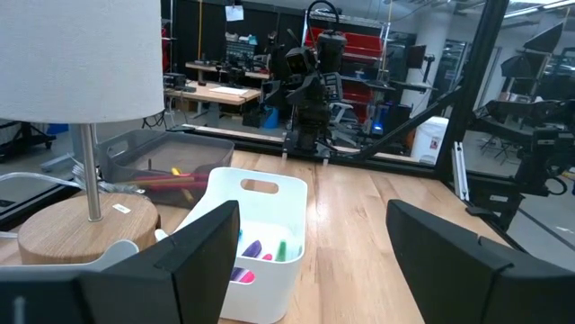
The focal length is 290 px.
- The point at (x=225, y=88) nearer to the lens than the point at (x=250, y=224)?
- no
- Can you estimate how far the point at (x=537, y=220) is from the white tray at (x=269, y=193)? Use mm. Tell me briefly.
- roughly 3431mm
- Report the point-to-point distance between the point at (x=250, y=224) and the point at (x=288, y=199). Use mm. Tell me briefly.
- Close to 70mm.
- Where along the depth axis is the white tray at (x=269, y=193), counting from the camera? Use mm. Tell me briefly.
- Maybe 449mm.
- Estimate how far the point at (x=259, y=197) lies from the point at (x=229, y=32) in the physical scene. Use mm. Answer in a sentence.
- The distance is about 5422mm.
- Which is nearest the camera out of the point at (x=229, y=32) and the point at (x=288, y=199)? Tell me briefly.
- The point at (x=288, y=199), by the look of it.
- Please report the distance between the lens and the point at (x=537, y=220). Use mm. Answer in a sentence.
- The camera is 2804mm from the point at (x=537, y=220).
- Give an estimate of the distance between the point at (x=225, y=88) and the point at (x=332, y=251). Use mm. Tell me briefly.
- 2263mm or so.
